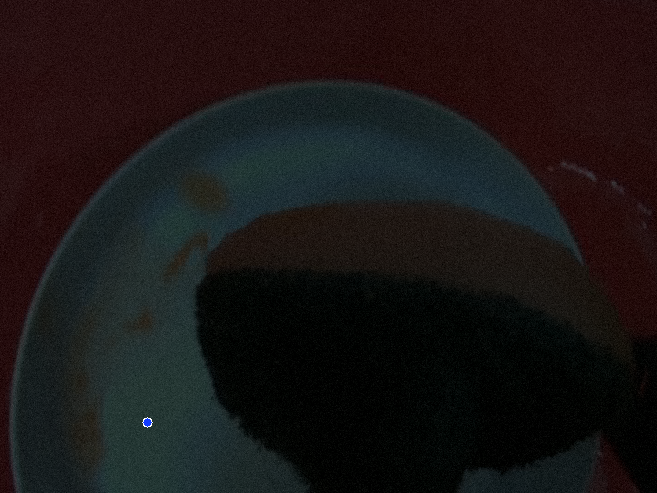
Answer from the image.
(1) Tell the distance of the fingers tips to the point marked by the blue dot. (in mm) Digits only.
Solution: 99
